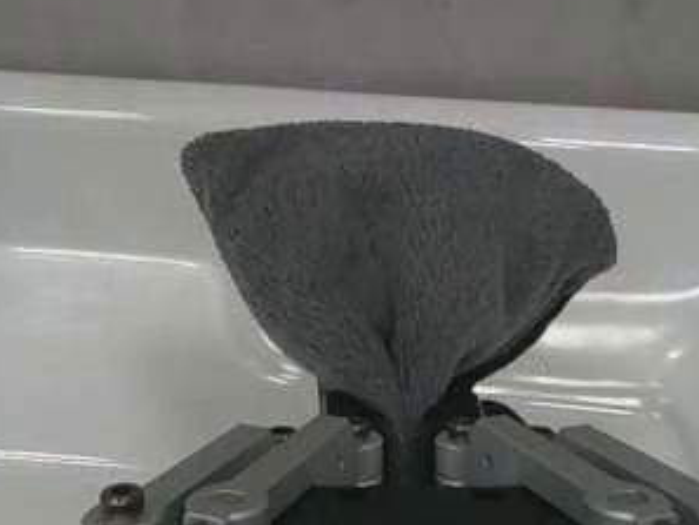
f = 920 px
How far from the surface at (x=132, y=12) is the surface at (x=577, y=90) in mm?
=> 166
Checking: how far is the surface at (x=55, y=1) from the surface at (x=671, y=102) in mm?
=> 231
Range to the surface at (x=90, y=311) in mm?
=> 352
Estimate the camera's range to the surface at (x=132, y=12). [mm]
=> 324
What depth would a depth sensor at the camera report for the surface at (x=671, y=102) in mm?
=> 343
